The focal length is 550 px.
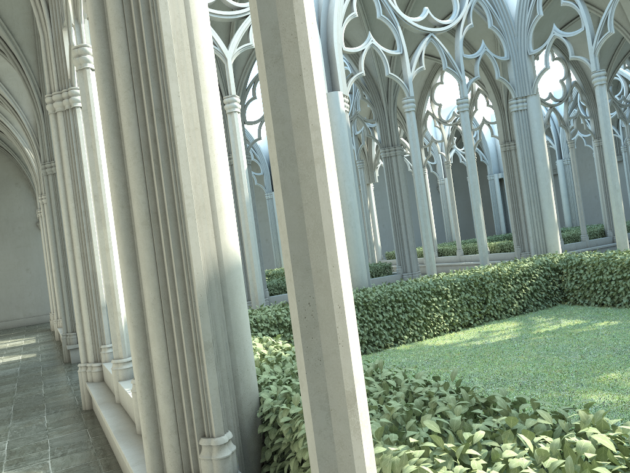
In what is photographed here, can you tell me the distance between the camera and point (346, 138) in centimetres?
870

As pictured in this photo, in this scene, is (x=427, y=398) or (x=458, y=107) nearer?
(x=427, y=398)

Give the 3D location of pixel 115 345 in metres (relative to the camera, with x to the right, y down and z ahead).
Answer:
(-2.06, 1.12, 5.62)

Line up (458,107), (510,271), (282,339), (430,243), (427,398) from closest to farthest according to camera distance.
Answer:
(427,398), (282,339), (510,271), (430,243), (458,107)

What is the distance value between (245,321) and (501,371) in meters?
3.83

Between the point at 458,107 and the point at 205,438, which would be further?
the point at 458,107

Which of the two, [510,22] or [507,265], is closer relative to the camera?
[507,265]

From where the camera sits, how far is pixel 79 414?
267 inches

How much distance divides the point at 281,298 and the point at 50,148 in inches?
238

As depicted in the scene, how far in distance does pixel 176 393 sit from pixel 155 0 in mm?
2039

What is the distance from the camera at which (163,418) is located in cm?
286

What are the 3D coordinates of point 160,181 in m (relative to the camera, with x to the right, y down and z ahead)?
(-0.80, -0.29, 2.85)

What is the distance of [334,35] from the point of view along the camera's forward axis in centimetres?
887

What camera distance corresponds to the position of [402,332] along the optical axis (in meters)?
8.11

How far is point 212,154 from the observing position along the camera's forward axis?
10.1 ft

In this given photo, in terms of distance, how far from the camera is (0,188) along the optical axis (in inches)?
858

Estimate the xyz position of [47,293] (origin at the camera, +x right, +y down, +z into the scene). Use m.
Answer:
(-10.92, 2.33, 22.30)

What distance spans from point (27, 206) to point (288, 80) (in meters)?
23.7

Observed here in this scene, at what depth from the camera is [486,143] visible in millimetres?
28303

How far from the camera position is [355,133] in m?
16.6

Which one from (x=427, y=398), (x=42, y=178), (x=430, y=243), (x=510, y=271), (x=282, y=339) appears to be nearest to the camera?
(x=427, y=398)

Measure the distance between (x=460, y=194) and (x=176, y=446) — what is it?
31.7 metres

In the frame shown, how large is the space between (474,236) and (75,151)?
29.2 m
